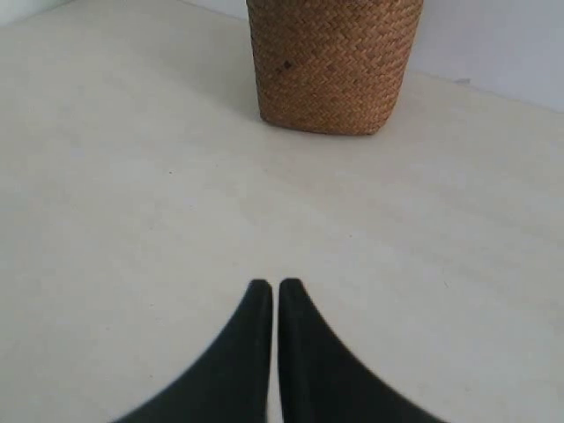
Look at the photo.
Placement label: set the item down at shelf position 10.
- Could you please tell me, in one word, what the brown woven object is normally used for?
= Storage
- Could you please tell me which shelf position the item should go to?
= Shelf position 10
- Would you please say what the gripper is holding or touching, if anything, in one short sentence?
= The gripper does not appear to be holding anything.
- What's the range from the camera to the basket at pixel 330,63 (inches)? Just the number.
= 19.6
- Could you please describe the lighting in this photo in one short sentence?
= The scene is lit softly and fairly evenly, without harsh shadows.
